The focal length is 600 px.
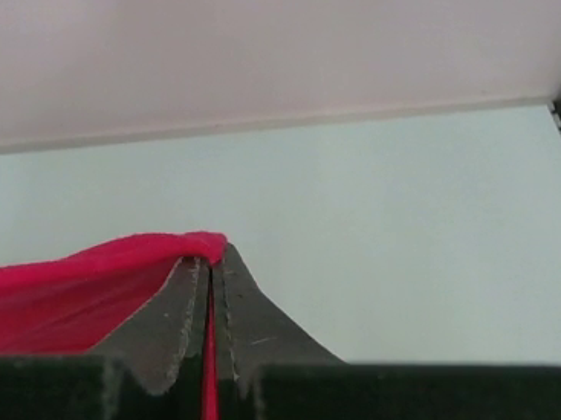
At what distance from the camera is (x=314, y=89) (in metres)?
0.791

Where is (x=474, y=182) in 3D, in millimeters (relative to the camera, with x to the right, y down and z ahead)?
(233, -34, 750)

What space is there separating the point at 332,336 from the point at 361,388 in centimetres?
62.8

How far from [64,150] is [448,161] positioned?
517mm

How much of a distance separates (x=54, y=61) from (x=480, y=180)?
546 mm

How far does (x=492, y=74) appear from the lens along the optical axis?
2.592 ft

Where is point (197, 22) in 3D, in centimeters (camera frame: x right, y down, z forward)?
(-9.7, -22.0, 68.7)

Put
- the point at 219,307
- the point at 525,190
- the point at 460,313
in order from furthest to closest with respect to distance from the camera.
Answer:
the point at 525,190
the point at 460,313
the point at 219,307

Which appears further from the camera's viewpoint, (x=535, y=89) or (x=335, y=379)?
(x=535, y=89)

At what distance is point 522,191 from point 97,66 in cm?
54.0

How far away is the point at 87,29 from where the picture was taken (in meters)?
0.682

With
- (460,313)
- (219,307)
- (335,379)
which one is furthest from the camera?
(460,313)

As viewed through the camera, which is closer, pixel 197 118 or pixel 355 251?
pixel 355 251

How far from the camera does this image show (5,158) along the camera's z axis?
81.9 cm

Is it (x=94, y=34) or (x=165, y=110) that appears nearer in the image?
(x=94, y=34)

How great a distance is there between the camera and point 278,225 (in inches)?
28.72

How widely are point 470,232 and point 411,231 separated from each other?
6.4 cm

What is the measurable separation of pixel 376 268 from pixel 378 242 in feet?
0.113

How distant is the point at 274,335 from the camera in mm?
88

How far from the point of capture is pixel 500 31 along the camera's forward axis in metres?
0.733

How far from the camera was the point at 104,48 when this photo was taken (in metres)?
0.709

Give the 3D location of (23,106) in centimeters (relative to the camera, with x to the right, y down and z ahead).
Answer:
(-35.0, -14.2, 77.9)

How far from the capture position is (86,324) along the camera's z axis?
15.3 centimetres
